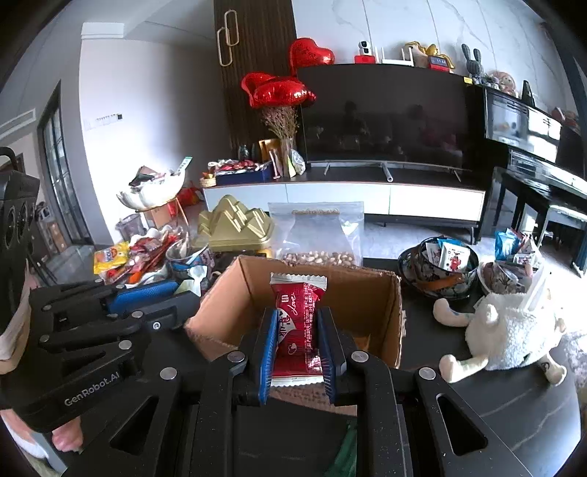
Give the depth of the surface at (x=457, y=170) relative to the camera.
49.4 in.
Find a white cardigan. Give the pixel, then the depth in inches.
Not in frame.
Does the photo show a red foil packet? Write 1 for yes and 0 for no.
1
